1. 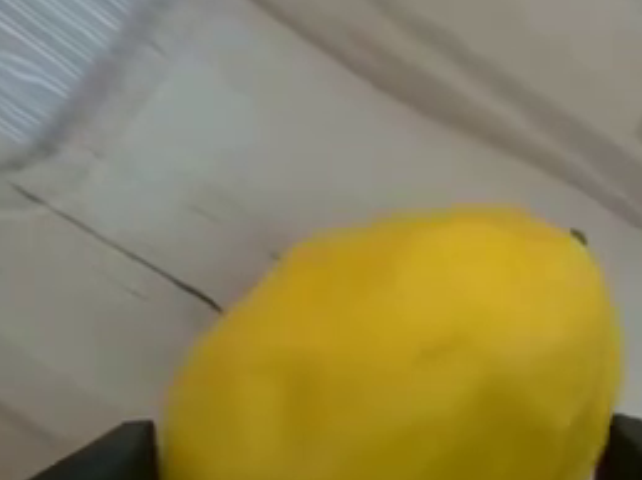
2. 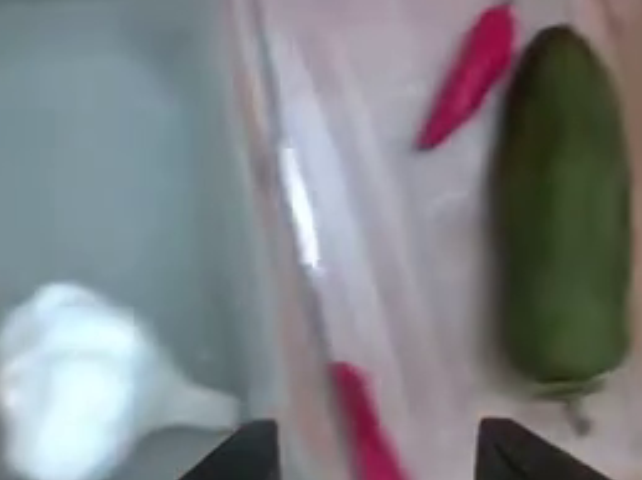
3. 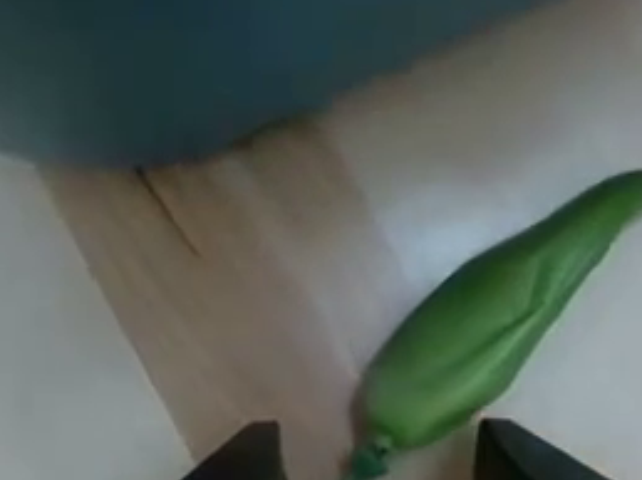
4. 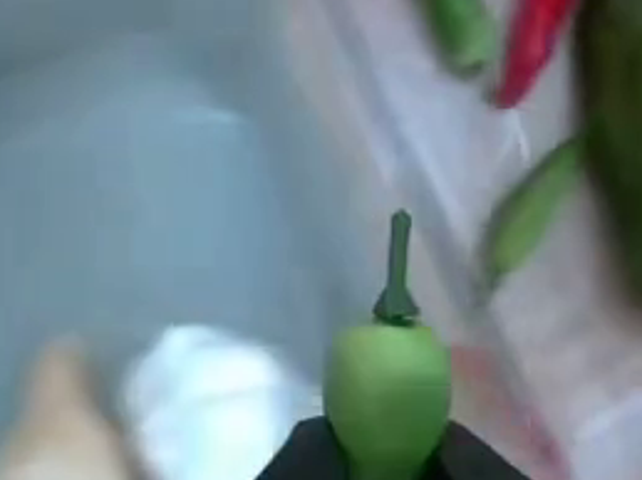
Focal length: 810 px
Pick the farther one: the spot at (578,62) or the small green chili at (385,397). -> spot at (578,62)
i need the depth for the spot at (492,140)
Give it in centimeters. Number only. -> 27.3
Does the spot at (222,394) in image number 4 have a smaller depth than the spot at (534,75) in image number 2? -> Yes.
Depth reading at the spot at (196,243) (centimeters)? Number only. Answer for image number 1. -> 12.6
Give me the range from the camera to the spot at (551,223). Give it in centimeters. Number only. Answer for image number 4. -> 27.0
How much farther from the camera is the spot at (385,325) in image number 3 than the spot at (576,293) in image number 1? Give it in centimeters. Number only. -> 2.0
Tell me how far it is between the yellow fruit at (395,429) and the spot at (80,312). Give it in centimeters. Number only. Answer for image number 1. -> 5.8
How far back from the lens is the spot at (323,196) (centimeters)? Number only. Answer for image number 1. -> 13.0
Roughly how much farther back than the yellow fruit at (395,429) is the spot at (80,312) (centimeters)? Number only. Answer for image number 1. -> 3.5
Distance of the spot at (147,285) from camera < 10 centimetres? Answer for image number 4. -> No.
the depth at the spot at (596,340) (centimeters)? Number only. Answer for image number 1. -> 9.4
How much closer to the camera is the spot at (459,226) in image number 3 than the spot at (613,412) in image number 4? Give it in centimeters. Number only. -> 14.5
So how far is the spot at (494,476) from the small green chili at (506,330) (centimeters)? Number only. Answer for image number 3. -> 2.0
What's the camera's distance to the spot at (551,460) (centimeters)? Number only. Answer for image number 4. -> 25.8
